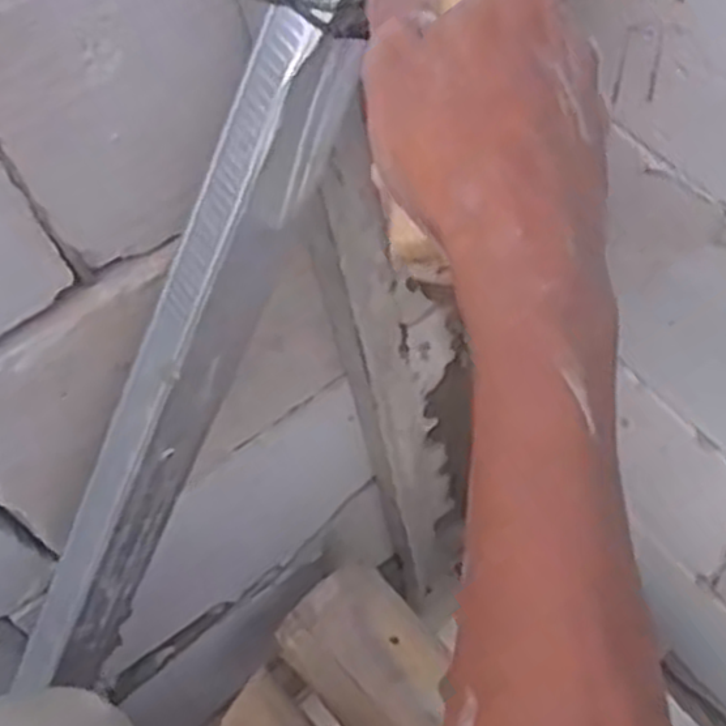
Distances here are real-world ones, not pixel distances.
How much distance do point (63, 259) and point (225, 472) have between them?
24.9 cm

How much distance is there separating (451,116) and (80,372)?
28.5 centimetres

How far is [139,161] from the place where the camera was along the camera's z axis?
0.42 meters

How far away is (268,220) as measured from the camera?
0.40m

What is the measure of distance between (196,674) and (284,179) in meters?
0.57

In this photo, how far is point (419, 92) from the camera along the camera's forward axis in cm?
26.3

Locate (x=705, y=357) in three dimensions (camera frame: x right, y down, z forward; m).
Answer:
(0.208, -0.003, 0.551)

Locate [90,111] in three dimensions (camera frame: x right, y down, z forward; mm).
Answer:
(-103, -97, 387)

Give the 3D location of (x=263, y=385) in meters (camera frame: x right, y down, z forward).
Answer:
(-0.059, 0.015, 0.608)

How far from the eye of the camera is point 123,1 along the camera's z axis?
363mm

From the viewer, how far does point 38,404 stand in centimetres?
47.9

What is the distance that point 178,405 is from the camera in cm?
45.0

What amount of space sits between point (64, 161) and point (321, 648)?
0.49m

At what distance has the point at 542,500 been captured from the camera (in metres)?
0.22

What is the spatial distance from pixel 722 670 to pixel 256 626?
0.47m

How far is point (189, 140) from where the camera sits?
42.7 cm

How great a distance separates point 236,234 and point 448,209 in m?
0.17

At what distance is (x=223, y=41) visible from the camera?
398 mm
